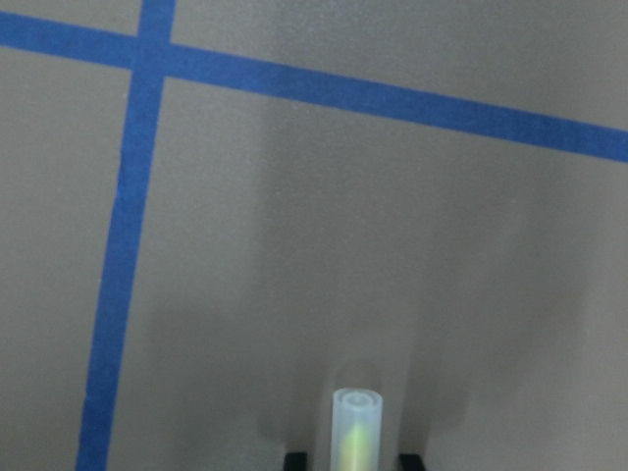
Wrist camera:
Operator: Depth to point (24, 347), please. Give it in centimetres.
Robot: 14.6
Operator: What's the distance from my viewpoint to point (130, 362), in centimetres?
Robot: 14.8
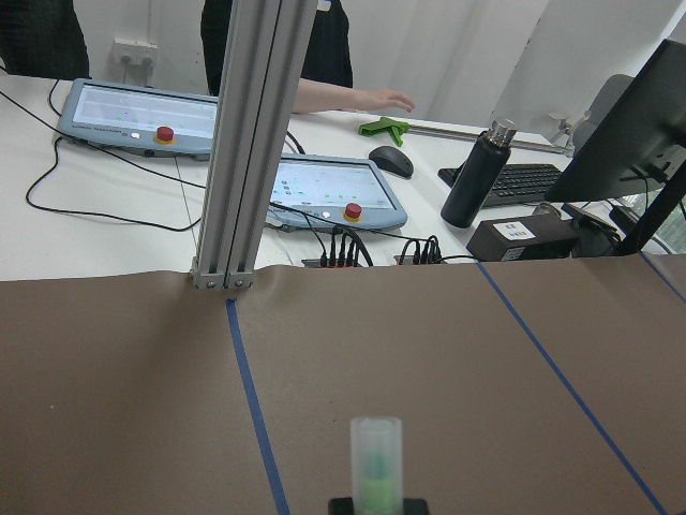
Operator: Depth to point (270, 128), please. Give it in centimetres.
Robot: 45.7
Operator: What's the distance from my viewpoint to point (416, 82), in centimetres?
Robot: 259.7
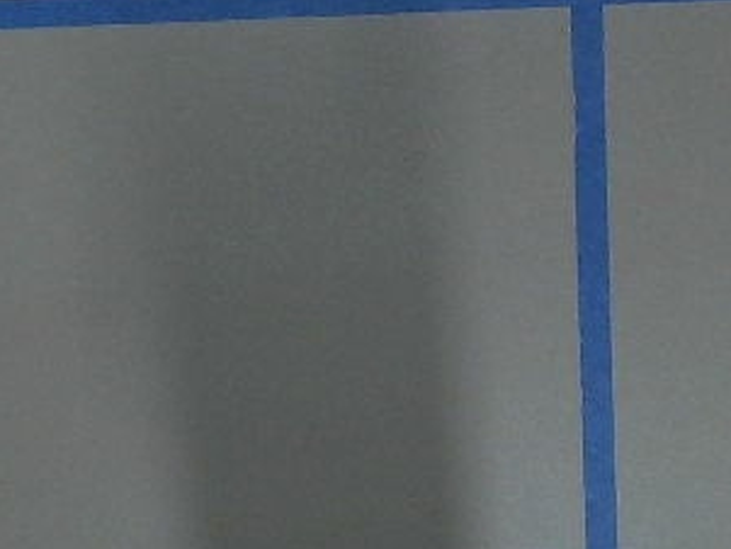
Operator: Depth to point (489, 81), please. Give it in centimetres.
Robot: 34.9
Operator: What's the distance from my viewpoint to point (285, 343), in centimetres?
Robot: 36.7
